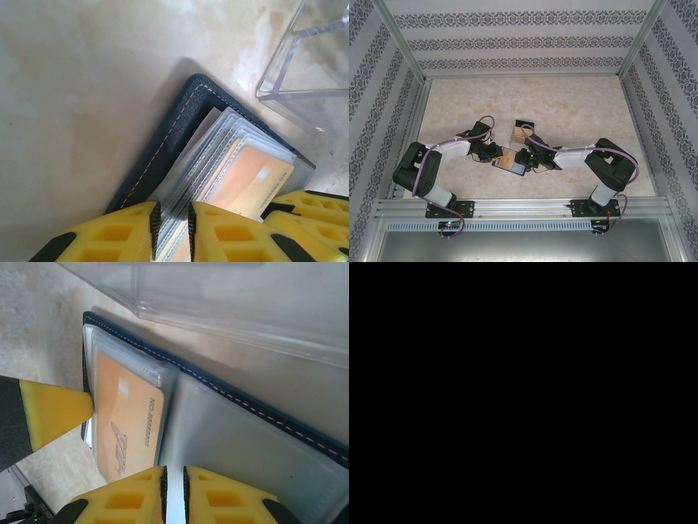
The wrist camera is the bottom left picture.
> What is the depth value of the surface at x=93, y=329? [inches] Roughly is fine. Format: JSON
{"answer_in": 5}
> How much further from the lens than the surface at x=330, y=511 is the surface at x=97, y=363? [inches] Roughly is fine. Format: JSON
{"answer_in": 2}
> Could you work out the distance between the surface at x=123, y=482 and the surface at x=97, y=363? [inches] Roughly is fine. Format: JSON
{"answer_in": 3}
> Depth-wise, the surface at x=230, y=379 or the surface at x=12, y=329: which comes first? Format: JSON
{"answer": "surface at x=230, y=379"}
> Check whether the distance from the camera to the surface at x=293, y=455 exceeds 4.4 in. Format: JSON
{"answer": false}
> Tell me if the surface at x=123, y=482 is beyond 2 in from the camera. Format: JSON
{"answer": true}
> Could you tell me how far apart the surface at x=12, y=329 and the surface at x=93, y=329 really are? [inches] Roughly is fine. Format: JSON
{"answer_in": 9}
